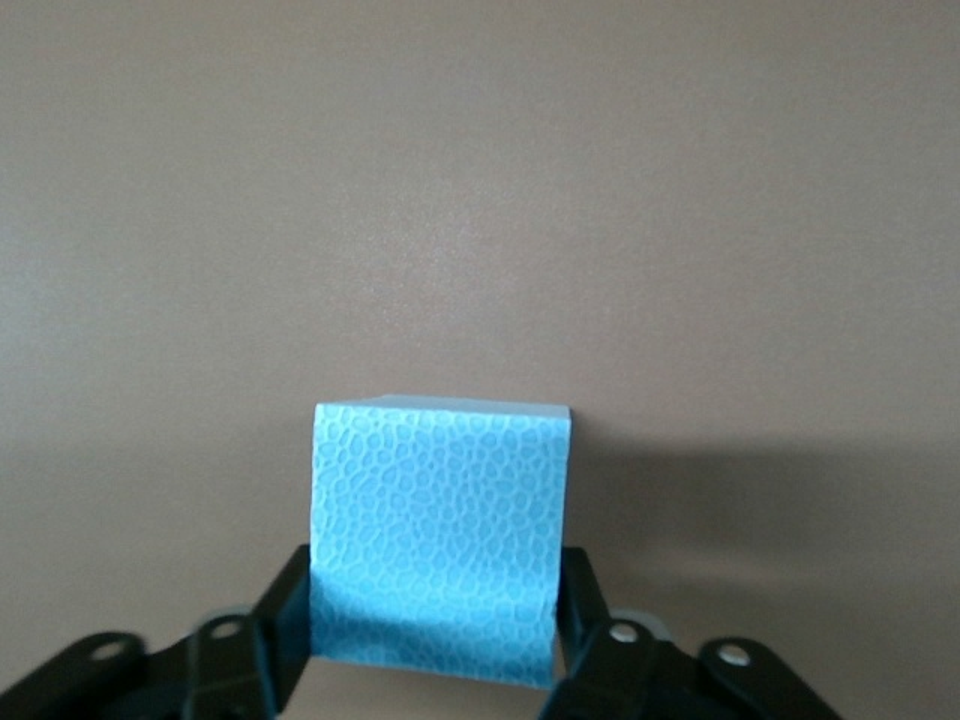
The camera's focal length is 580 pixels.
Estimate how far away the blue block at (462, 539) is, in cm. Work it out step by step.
True size: about 5.8 cm
Edges: (313, 528), (560, 547)
Size in pixels = sqrt((560 - 313)^2 + (547 - 528)^2) = 248 px
Depth = focal length * true size / size in pixels = 580 * 5.8 / 248 = 13.6 cm
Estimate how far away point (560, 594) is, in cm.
13.9
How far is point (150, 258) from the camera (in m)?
0.22
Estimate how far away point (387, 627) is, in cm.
13.5
